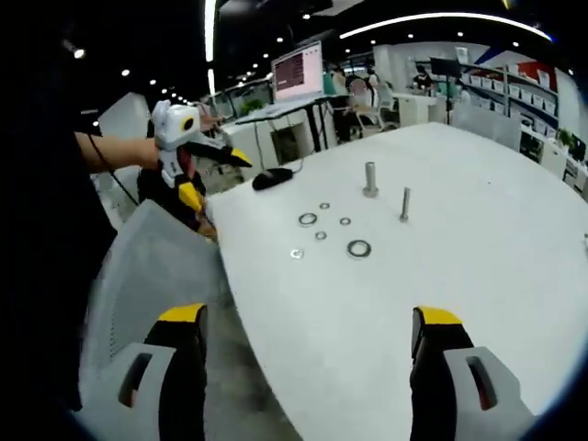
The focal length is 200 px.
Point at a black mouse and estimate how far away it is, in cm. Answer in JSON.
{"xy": [272, 176], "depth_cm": 48.8}
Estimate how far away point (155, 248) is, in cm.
22.3
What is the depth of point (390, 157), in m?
0.541
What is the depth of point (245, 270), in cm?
28.8
